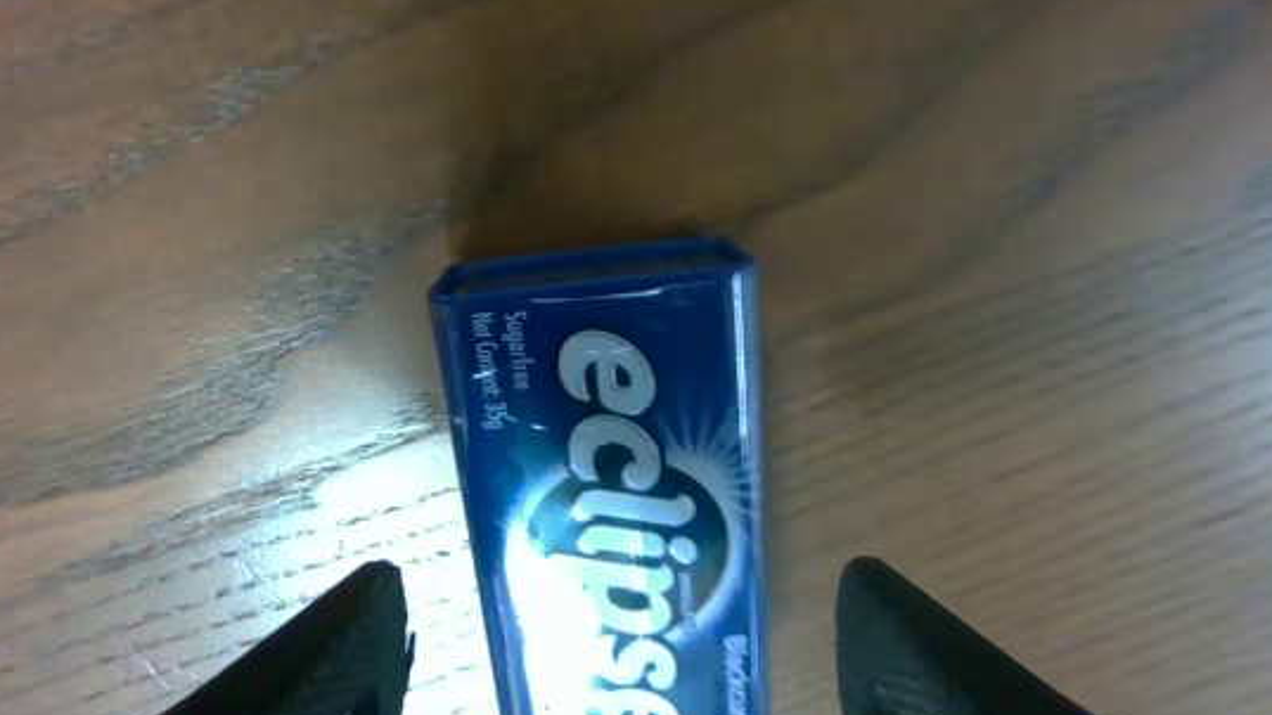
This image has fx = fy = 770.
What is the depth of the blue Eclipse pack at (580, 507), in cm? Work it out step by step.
Physical span ~ 3.7 cm
Edges: (468, 512), (762, 500)
Span in pixels = sqrt((762 - 468)**2 + (512 - 500)**2) = 294 px
Depth = focal length * physical span / span in pixels = 770 * 3.7 / 294 = 9.7 cm
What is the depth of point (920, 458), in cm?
12.1
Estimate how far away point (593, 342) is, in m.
0.091
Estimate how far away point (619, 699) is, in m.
0.105
